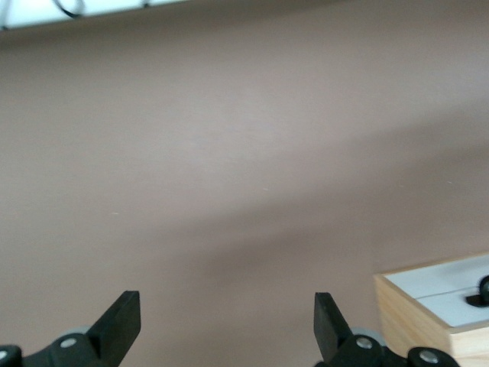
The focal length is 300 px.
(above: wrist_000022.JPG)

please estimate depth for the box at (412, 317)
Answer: 45.2 centimetres
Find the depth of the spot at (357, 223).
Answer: 55.8 centimetres
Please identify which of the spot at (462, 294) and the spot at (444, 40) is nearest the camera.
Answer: the spot at (462, 294)
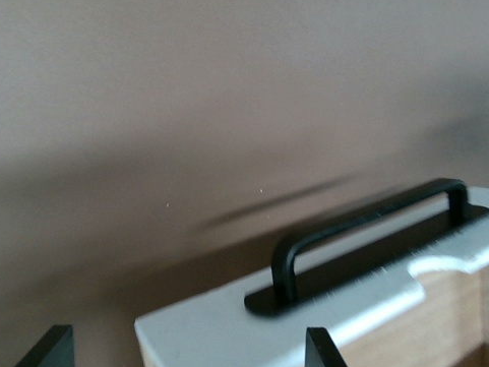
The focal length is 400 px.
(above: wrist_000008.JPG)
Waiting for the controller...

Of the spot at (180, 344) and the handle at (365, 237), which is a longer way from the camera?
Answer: the handle at (365, 237)
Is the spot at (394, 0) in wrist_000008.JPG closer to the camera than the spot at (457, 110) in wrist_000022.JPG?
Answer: yep
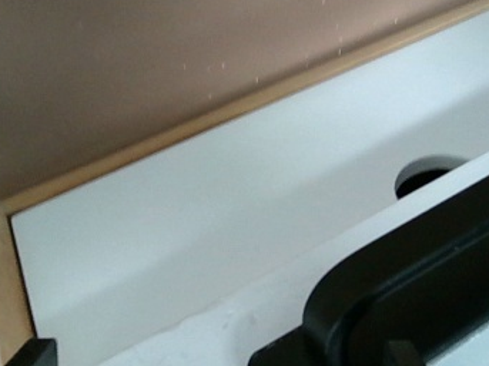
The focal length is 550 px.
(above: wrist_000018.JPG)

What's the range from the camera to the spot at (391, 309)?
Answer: 17.7 centimetres
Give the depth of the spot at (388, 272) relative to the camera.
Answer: 16.4 centimetres
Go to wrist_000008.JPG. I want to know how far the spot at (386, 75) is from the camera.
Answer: 45.4 centimetres
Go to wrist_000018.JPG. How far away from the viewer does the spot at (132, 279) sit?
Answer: 22.2 centimetres
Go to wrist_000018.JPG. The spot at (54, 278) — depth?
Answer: 22.8 centimetres
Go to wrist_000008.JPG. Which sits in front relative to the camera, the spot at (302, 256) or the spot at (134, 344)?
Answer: the spot at (302, 256)
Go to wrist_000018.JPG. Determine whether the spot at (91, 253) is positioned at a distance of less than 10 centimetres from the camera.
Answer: nope
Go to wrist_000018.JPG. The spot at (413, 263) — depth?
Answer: 16.5 centimetres
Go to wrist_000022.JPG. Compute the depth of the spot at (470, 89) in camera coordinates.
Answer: 54.5 centimetres
